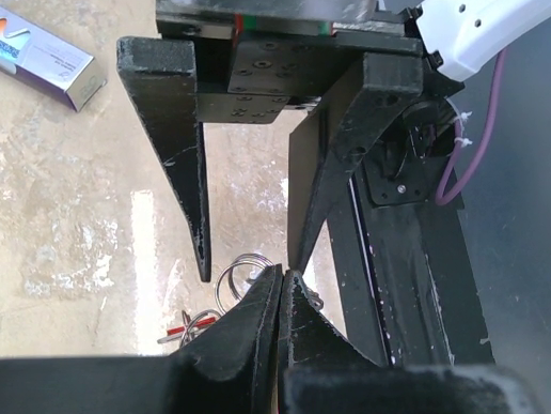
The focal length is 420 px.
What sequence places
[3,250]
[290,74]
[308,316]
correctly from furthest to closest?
[3,250]
[290,74]
[308,316]

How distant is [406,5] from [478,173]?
250mm

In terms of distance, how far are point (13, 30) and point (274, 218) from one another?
31.6cm

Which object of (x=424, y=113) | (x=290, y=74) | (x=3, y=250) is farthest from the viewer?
(x=3, y=250)

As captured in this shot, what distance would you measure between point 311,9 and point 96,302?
1.242 ft

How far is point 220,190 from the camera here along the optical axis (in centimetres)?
44.3

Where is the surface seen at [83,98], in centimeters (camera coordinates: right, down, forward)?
(-19.8, -11.2, 44.3)

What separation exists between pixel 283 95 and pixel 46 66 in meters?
0.343

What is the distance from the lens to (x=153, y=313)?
399 mm

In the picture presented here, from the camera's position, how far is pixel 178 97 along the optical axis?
0.423 feet

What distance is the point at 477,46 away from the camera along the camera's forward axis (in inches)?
12.38

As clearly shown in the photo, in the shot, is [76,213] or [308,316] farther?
[76,213]

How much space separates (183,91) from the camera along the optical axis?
126 mm

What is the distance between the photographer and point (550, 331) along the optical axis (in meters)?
0.434

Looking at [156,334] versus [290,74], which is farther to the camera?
[156,334]

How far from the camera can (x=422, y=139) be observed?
474 mm

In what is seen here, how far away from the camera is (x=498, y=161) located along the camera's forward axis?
19.37 inches

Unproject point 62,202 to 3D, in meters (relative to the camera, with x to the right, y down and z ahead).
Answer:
(-0.207, -0.004, 0.419)

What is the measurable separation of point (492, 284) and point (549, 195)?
5.75 inches

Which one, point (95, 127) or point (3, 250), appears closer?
point (3, 250)

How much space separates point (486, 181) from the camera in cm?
48.1

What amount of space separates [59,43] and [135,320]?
0.281 metres

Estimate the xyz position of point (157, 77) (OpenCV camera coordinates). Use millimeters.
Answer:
(-33, -36, 120)
